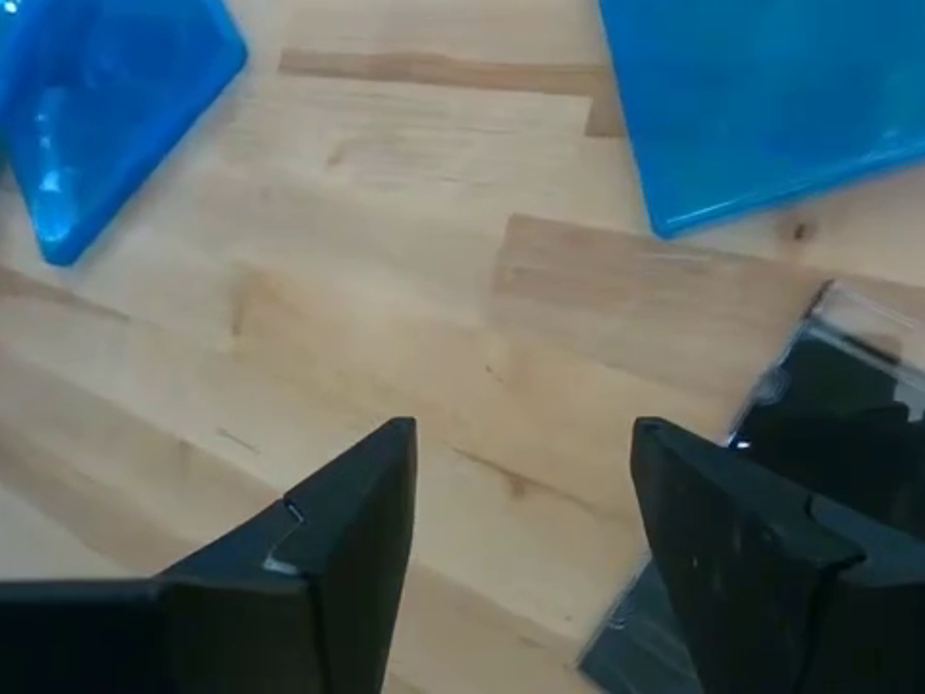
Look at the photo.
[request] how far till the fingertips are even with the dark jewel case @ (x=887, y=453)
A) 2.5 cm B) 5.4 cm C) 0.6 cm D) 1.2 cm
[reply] B
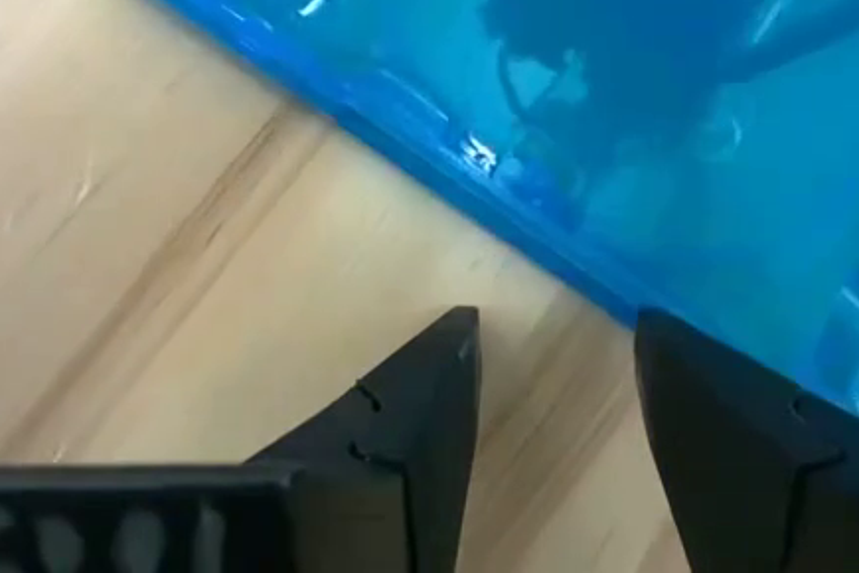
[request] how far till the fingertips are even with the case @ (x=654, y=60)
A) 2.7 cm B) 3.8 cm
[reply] A
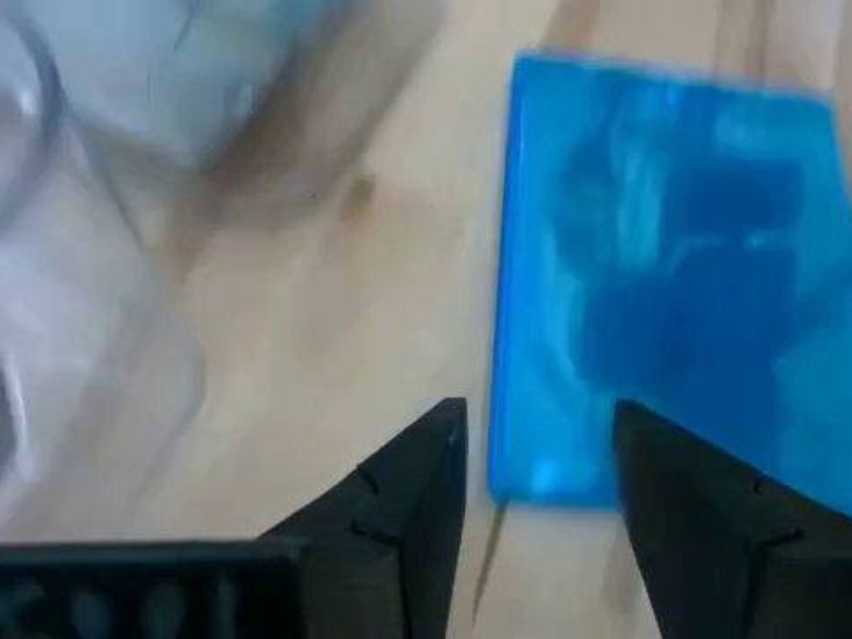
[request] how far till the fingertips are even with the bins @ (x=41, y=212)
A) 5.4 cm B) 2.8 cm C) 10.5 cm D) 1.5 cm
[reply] C
